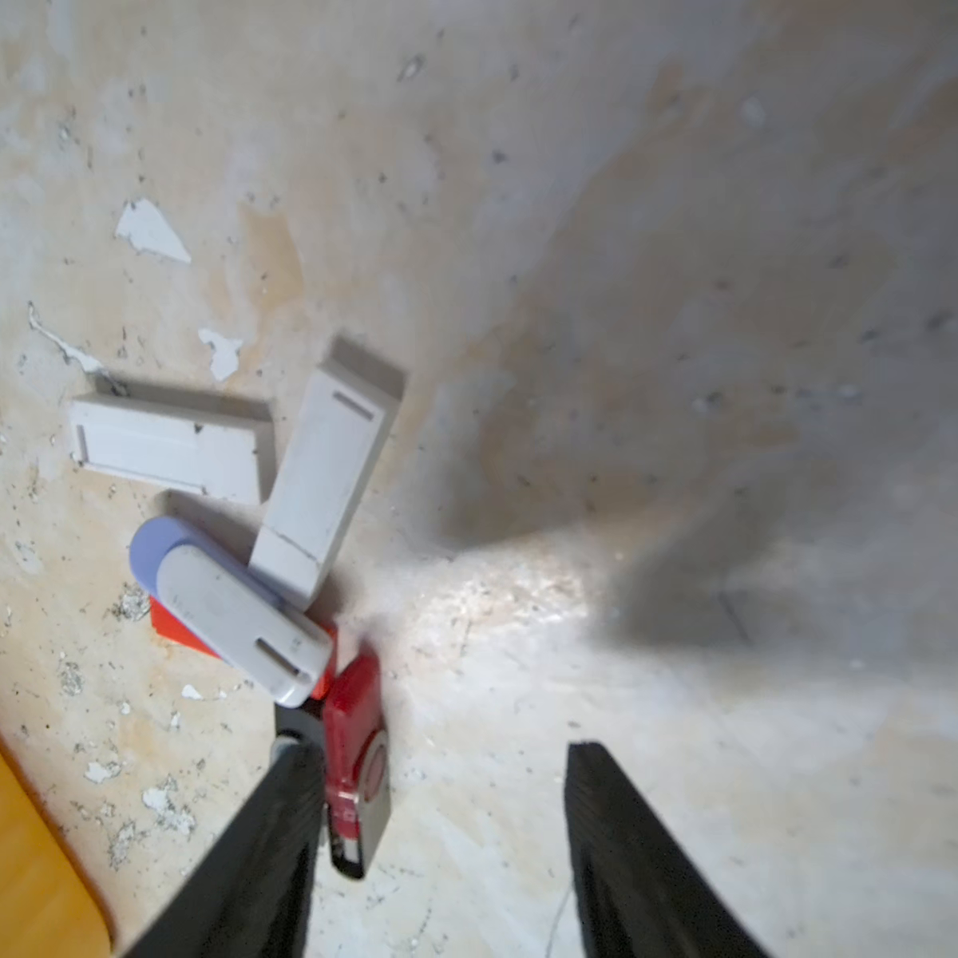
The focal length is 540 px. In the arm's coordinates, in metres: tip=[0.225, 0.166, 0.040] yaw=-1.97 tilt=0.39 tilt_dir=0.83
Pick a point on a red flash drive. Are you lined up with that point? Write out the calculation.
Red flash drive: pixel (351, 710)
Spot straight below the gripper: (471, 657)
Offset right in the picture ≈ -0.024 m
Offset up in the picture ≈ -0.010 m
Picture right, in the arm's axes = (cos(yaw), sin(yaw)) = (cos(-1.97), sin(-1.97)) = (-0.389, -0.921)
Picture up, in the arm's axes = (-sin(yaw), cos(yaw)) = (0.921, -0.389)
Move = offset right × picture right + offset up × picture up = -0.024 × (-0.389, -0.921) + (-0.010) × (0.921, -0.389) = (0.000, 0.026) m
New position = tip + move = (0.225, 0.166) + (0.000, 0.026) = (0.225, 0.192) m
Length of the move = √(0.000² + 0.026²) = 0.026 m
Lined up (within 0.02 m)? 0.026 ≥ 0.02, so no
